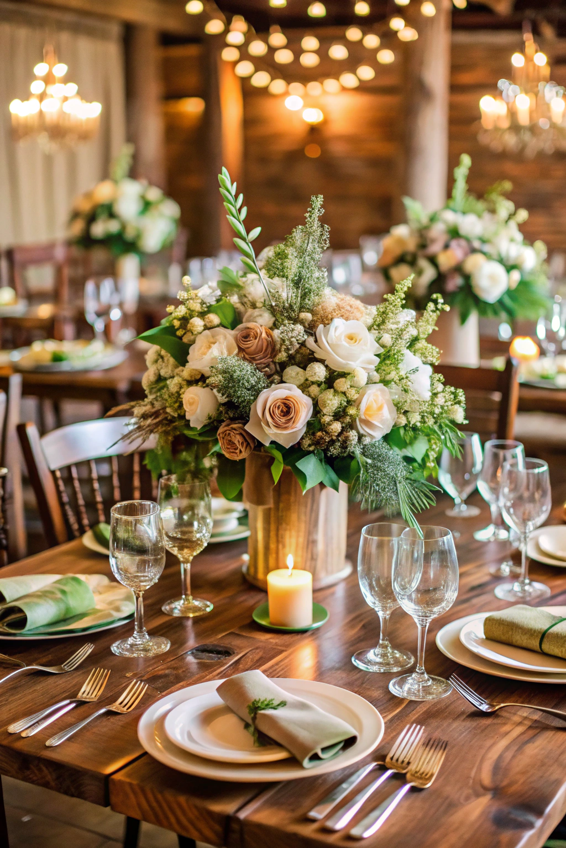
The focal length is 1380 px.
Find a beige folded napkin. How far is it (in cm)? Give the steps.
Location: (286, 718)
Endpoints: (221, 683), (342, 751)
Apparent span = sqrt((342 - 221)**2 + (751 - 683)**2) = 139 px
Actual span ~ 15.1 cm
Distance from the camera = focal length * actual span / apparent span = 1380 * 15.1 / 139 = 149.9 cm
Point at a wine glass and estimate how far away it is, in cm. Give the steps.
Location: (423, 598)
Endpoints: (418, 699), (426, 526)
Apparent span = sqrt((426 - 418)**2 + (699 - 526)**2) = 173 px
Actual span ~ 20.5 cm
Distance from the camera = focal length * actual span / apparent span = 1380 * 20.5 / 173 = 163.5 cm
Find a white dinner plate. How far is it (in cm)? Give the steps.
Location: (265, 769)
Endpoints: (141, 742), (382, 725)
Apparent span = sqrt((382 - 141)**2 + (742 - 725)**2) = 242 px
Actual span ~ 26.7 cm
Distance from the camera = focal length * actual span / apparent span = 1380 * 26.7 / 242 = 152.3 cm
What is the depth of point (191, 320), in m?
1.911
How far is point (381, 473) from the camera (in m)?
1.843
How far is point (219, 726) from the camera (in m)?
1.548
